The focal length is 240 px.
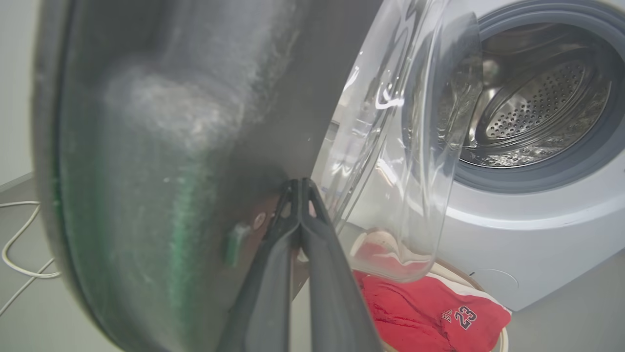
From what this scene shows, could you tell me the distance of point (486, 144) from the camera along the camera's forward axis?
79.9 centimetres

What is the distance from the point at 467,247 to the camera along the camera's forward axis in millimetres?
565

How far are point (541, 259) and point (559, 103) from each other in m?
0.464

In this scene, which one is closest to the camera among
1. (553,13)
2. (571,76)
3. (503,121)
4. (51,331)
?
(553,13)

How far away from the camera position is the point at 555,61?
610 mm

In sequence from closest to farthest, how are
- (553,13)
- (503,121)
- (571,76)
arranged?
(553,13) < (571,76) < (503,121)

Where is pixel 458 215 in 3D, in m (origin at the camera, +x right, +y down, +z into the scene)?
(0.340, 0.107, 0.539)

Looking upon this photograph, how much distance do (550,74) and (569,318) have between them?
707 mm

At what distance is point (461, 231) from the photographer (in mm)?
550

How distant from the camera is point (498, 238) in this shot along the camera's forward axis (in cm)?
51.9

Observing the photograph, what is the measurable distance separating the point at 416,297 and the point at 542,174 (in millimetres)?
349

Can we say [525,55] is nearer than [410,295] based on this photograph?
No

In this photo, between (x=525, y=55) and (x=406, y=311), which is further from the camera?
(x=525, y=55)

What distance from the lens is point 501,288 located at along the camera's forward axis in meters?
0.585

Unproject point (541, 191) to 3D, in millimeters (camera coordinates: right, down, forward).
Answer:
(457, 45, 452)

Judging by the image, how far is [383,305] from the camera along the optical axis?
0.489 m

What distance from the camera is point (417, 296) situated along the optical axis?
49.8 cm

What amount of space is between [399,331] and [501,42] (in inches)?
30.53

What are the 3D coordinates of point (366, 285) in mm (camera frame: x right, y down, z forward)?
(123, 252, 517)

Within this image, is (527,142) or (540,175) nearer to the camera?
(540,175)

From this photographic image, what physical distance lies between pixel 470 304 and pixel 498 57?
665 millimetres

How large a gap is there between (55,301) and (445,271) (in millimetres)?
859

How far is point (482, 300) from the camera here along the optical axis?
47.0cm
